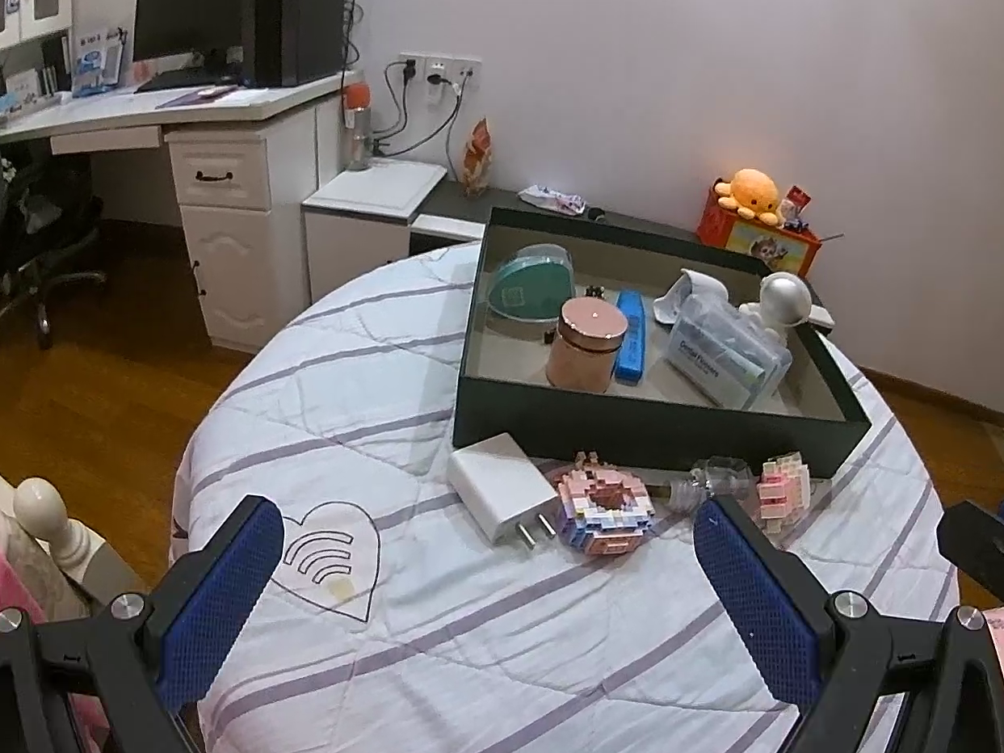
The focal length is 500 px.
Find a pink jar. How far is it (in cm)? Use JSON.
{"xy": [592, 325], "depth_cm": 30.6}
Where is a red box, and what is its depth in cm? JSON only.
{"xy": [789, 252], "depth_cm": 118.5}
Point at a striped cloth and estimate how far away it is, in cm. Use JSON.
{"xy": [426, 697], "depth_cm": 17.3}
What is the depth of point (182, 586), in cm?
6.9
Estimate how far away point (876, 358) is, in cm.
153.9
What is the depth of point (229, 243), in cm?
111.7
